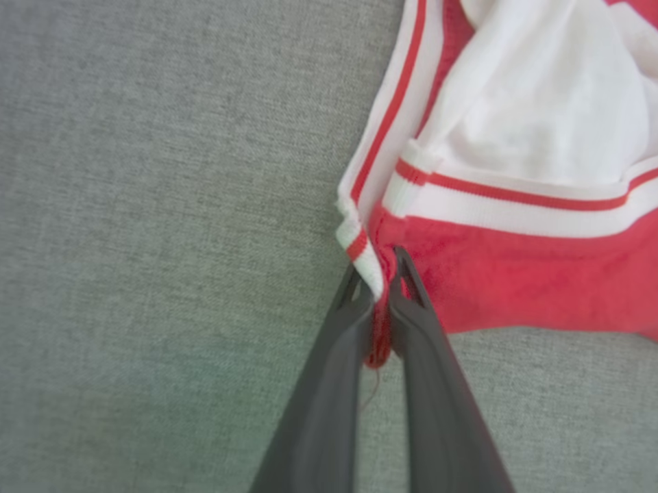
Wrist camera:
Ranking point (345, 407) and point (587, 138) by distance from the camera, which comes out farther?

point (587, 138)

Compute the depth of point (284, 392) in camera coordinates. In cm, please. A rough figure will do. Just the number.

11

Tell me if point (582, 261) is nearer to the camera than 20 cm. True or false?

True

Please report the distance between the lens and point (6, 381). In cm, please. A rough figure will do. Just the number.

11

